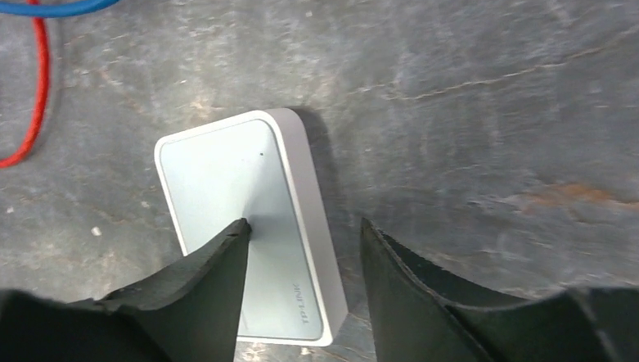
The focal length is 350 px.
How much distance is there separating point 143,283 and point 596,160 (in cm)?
14.1

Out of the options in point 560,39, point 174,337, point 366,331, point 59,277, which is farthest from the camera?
point 59,277

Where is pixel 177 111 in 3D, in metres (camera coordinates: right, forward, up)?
(-0.073, 0.179, 0.035)

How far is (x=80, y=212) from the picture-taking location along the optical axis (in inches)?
9.07

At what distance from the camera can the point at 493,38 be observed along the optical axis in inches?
4.78

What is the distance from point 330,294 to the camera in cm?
15.0

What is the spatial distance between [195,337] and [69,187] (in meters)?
0.21

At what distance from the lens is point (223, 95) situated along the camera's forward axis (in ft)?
0.55

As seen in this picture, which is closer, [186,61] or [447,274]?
[447,274]

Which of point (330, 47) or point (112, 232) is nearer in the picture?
point (330, 47)

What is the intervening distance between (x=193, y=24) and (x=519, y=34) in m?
0.14

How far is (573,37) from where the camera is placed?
0.11 m

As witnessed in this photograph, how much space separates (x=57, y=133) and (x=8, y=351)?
0.24m

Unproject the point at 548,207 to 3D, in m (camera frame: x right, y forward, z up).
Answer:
(0.081, 0.127, -0.009)

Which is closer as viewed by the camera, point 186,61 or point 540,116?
point 540,116

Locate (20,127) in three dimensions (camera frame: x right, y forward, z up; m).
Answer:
(-0.206, 0.234, 0.037)

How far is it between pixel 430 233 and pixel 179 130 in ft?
0.43

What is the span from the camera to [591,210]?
0.401ft

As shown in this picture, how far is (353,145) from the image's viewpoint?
0.487ft

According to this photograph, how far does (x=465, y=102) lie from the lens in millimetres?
129

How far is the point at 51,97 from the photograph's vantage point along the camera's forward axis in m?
0.21

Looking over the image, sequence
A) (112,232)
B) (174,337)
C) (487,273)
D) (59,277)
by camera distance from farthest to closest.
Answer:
1. (59,277)
2. (112,232)
3. (487,273)
4. (174,337)

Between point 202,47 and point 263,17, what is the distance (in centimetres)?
3.5
